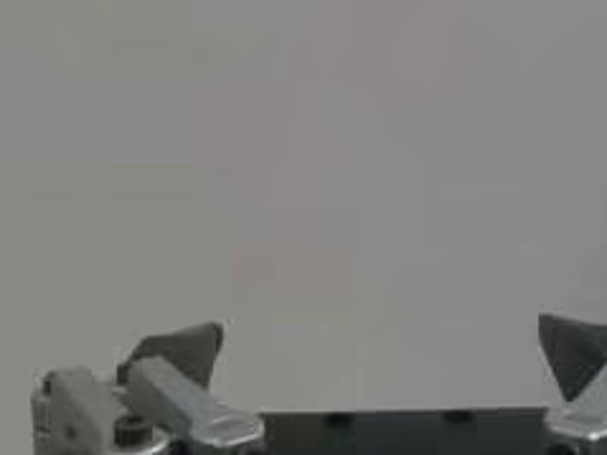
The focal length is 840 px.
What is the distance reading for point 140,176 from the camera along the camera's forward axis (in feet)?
2.10

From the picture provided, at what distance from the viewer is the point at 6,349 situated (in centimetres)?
64.3

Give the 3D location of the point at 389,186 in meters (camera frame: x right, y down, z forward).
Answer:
(0.067, -0.032, 0.642)

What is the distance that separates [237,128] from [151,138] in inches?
2.57

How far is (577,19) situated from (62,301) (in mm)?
454

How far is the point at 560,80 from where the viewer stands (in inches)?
25.40

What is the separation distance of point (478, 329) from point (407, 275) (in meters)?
0.07

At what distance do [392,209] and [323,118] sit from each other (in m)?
0.09

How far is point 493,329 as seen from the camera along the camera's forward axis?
0.65m

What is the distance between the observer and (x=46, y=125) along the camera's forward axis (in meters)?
0.64

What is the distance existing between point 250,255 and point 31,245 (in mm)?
162

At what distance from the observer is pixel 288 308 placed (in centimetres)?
64.2

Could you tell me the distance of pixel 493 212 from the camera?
0.65m

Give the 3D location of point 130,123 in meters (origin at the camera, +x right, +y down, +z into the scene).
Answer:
(-0.129, -0.079, 0.637)

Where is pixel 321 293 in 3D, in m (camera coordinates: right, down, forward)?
(0.015, 0.049, 0.643)

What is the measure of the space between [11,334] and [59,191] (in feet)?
0.36

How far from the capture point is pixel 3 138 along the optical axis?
25.08 inches

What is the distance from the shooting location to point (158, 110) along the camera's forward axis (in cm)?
63.8
